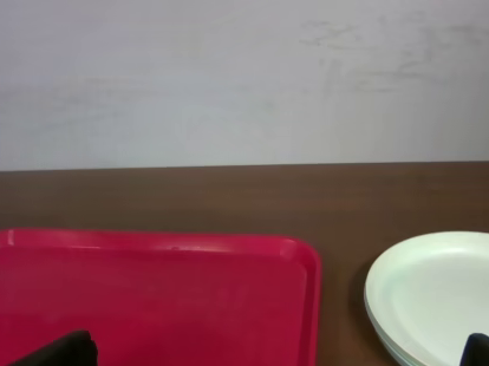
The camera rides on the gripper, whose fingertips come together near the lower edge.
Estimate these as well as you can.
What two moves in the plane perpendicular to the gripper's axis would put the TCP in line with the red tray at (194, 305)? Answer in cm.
Go 7.6 cm left and 15.1 cm down.
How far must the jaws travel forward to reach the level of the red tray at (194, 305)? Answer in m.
Something like 0.209 m.
